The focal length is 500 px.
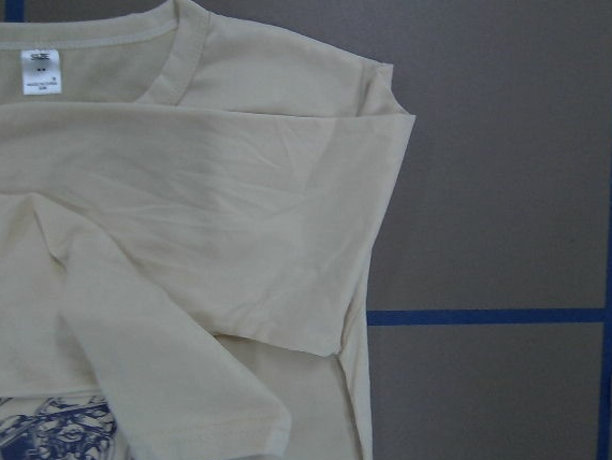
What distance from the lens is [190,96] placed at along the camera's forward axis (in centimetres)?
30.7

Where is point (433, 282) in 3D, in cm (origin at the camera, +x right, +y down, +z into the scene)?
(8.5, 3.5, 33.2)

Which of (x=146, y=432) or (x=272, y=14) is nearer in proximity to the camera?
(x=146, y=432)

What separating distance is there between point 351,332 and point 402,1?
8.56 inches

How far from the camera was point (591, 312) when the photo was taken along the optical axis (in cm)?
35.2

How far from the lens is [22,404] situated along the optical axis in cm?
28.8

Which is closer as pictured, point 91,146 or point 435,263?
point 91,146

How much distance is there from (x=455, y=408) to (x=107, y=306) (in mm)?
234

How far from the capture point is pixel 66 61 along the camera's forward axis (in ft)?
0.969

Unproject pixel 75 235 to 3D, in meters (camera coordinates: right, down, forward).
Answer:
(-0.136, 0.004, 0.295)

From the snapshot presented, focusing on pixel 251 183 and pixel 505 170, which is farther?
pixel 505 170

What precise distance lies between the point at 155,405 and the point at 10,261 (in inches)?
4.66

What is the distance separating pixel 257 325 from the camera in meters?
0.312

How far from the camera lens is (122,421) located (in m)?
0.291

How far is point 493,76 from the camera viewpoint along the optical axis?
1.115 ft

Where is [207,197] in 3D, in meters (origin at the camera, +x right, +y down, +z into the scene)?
(-0.060, -0.020, 0.308)

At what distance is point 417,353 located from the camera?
33.0 cm

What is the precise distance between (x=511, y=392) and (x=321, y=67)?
0.832 ft

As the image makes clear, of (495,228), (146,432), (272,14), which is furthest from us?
(495,228)

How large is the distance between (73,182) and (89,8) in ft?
0.338

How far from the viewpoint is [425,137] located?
0.332 meters

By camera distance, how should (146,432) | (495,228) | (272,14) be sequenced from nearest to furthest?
(146,432), (272,14), (495,228)

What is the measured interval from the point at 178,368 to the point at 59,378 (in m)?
0.070
